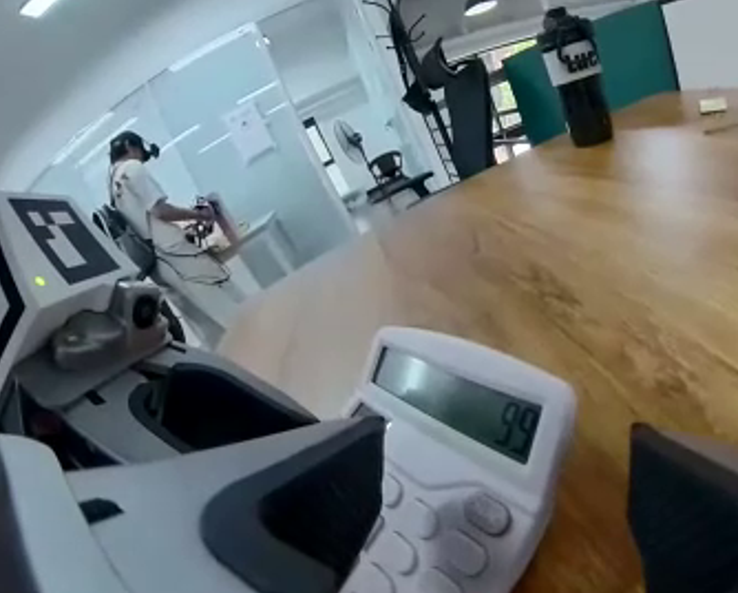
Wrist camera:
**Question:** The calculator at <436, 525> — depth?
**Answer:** 4.0 in.

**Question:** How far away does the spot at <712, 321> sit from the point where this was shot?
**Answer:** 4.0 in.

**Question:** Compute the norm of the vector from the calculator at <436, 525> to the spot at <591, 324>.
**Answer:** 5.1 in.

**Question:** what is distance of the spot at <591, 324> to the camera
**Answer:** 6.1 in.

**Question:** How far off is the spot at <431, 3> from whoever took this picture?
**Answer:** 157.7 in.

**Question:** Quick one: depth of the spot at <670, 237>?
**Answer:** 6.2 in.

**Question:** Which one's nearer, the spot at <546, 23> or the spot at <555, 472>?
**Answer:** The spot at <555, 472>.

